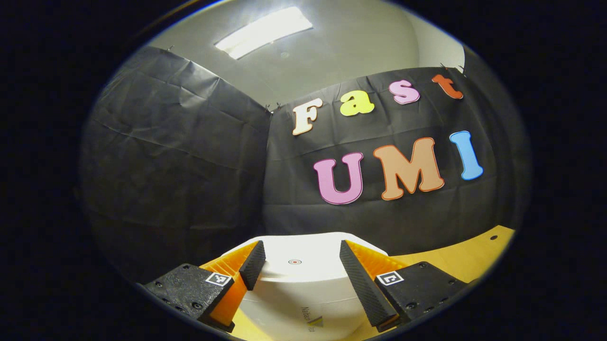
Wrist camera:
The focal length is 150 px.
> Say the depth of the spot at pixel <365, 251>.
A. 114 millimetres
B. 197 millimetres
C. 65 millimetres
A. 114 millimetres
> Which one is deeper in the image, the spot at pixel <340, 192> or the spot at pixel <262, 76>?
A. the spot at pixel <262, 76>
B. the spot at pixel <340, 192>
A. the spot at pixel <262, 76>
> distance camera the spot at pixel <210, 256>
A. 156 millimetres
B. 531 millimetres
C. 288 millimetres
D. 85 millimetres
B. 531 millimetres
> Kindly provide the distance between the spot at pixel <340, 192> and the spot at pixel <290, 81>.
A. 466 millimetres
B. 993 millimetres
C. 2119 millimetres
C. 2119 millimetres
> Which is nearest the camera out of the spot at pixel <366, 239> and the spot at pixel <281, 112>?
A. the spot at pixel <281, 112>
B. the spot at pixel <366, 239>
B. the spot at pixel <366, 239>
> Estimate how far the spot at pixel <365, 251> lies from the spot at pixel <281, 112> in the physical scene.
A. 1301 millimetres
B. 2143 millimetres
A. 1301 millimetres
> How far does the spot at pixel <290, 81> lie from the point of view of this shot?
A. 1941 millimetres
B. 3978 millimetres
A. 1941 millimetres
